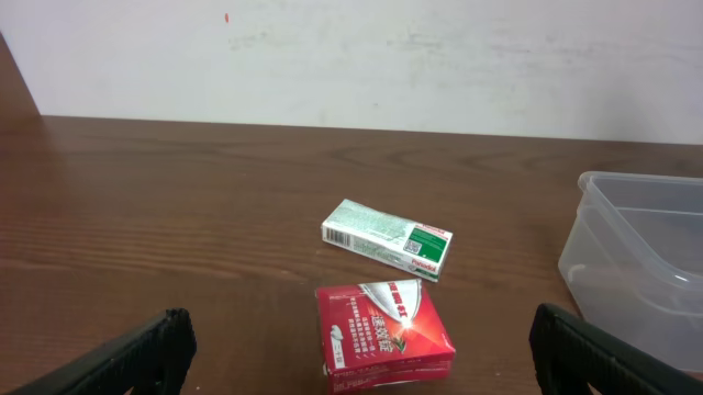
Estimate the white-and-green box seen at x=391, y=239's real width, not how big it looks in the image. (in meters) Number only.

0.046

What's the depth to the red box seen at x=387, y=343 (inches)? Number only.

9.2

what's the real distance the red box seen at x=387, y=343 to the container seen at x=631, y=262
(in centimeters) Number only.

17.4

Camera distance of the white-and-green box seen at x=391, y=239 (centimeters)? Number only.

33.2

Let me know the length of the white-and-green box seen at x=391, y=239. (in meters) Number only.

0.118

